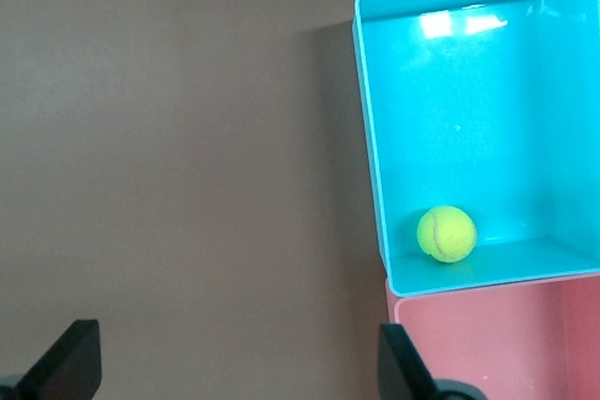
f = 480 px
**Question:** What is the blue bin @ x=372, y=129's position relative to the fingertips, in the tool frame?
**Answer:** 11.3 cm right, then 5.5 cm up, then 32.7 cm forward

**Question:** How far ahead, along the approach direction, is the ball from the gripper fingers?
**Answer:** about 36.5 cm

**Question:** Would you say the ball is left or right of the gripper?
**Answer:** right

